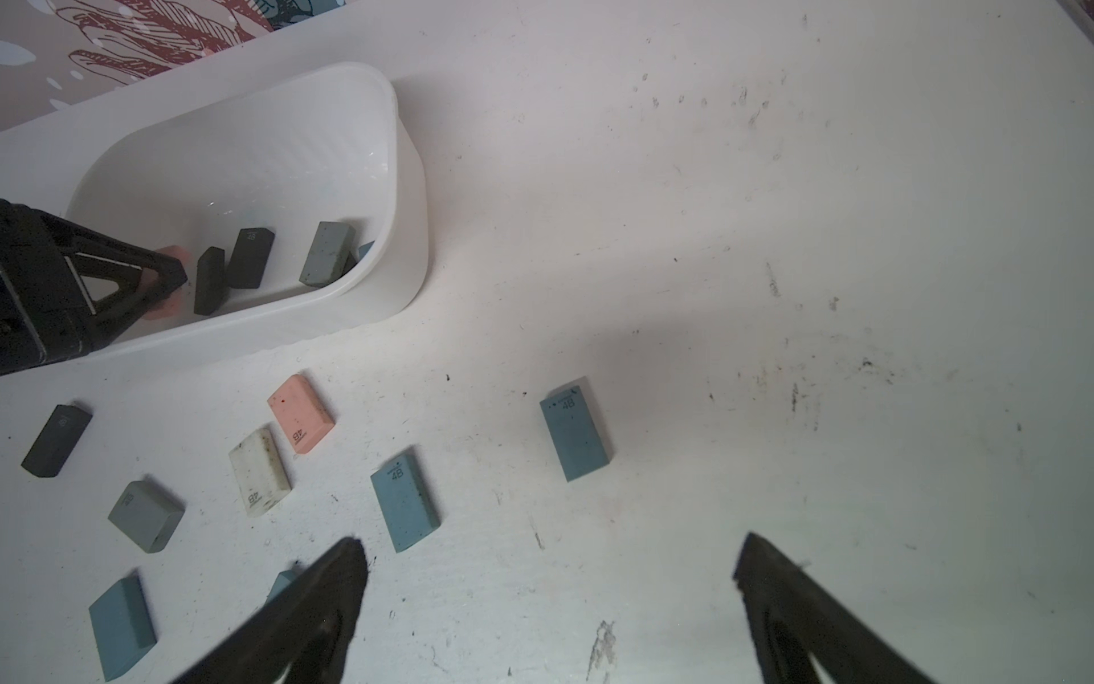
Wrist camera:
Prompt: If a robot asked for the item further left, in the camera's view, chose wrongly, which did it take, the blue-grey rectangular rubber eraser at x=575, y=438 or the blue eraser at x=119, y=611?
Response: the blue-grey rectangular rubber eraser

Prompt: Trimming the image from the bottom edge upward, which of the black eraser at x=256, y=238 or the blue-grey rectangular rubber eraser at x=575, y=438 stays visible longer?
Response: the black eraser

Prompt: Turning the picture 90 degrees clockwise into portrait, which half would hold the black eraser at x=256, y=238, the top or bottom?
Response: top

Prompt: Which side, right or left, should the arm veer to deliberately nudge the white storage box at x=294, y=155?
Response: left

Prompt: A curtain is lowered over the photo from its top edge. Which of the blue eraser at x=119, y=611 or the blue-grey rectangular rubber eraser at x=575, y=438 gets covered first?
Response: the blue-grey rectangular rubber eraser

Prompt: Suppose the right side of the image were blacked out. Would the blue eraser at x=119, y=611 be hidden?
Response: no

